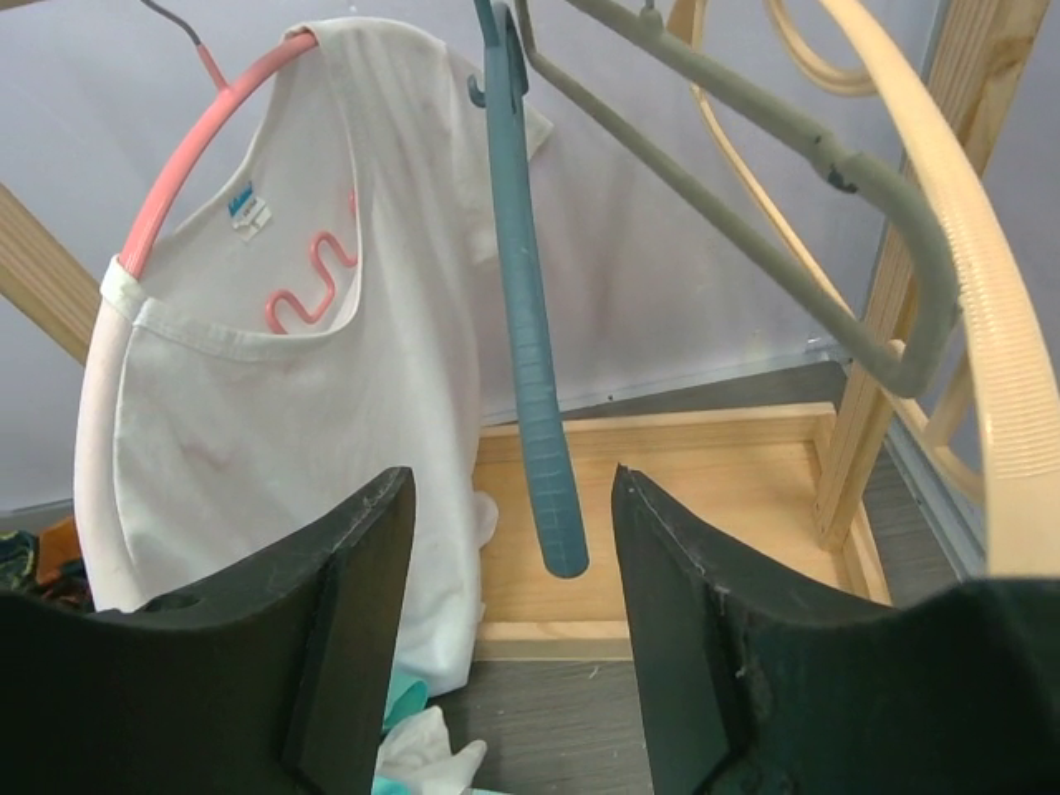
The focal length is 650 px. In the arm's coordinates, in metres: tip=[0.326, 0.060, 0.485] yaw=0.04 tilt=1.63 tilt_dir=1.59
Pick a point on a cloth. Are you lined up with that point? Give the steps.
Cloth: at (226, 431)
Spot straight below the gripper: below the picture
Error right in the picture ≈ -0.177 m
Error up in the picture ≈ 0.133 m
Picture right, in the arm's axes = (cos(yaw), sin(yaw)) = (cos(0.04), sin(0.04)) = (0.999, 0.040)
Picture up, in the arm's axes = (-sin(yaw), cos(yaw)) = (-0.040, 0.999)
Move = error right × picture right + error up × picture up = -0.177 × (0.999, 0.040) + 0.133 × (-0.040, 0.999) = (-0.182, 0.126) m
Target = tip + move = (0.326, 0.060) + (-0.182, 0.126) = (0.144, 0.186) m
Distance to move = √((-0.182)² + 0.126²) = 0.221 m
Lined up (within 0.02 m)? 0.221 ≥ 0.02, so no
